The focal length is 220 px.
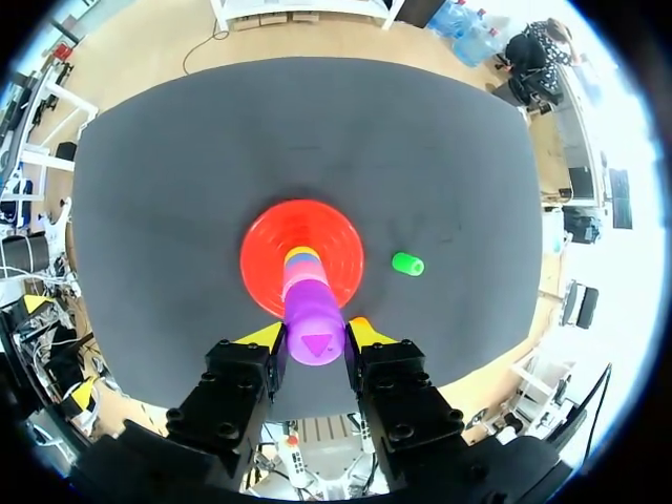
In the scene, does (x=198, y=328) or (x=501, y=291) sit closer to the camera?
(x=198, y=328)

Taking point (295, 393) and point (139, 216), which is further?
point (295, 393)

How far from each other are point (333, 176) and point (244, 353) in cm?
27.2

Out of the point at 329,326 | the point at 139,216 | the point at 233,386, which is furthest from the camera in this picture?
the point at 139,216

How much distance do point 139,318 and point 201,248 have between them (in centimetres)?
20.4

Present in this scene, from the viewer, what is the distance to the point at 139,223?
271 millimetres

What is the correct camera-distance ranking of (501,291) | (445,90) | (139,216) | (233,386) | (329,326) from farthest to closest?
(501,291) > (445,90) > (139,216) > (329,326) > (233,386)

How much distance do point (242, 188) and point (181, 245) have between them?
5.06 inches

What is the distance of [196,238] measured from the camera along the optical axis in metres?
0.290

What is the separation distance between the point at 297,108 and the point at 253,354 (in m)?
0.326

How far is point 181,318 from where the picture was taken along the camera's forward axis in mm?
297

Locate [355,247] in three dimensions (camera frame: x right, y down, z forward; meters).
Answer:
(0.043, 0.003, 0.299)

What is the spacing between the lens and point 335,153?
11.91 inches

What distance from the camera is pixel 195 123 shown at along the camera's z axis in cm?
26.8

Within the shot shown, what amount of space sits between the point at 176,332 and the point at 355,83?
514mm

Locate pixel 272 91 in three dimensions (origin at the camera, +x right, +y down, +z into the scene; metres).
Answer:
(-0.079, -0.238, 0.279)

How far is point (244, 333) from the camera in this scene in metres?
0.313

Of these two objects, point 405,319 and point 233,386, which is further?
point 405,319

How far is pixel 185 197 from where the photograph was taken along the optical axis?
281 millimetres

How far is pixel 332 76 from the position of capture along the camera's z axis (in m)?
0.287

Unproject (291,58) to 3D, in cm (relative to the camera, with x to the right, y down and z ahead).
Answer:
(-5.4, -31.5, 27.3)

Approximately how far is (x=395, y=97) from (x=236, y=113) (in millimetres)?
261

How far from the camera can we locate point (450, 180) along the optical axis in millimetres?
330
